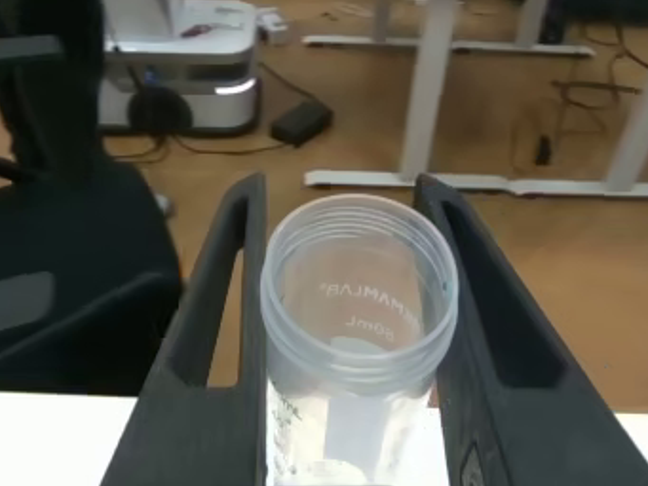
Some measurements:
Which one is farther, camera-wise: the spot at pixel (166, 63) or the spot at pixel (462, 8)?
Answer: The spot at pixel (462, 8).
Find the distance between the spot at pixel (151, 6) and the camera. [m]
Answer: 1.68 m or so.
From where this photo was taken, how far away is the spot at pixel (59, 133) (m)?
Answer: Its depth is about 1.35 m.
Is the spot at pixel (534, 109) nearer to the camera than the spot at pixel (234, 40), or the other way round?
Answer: Going with the spot at pixel (234, 40).
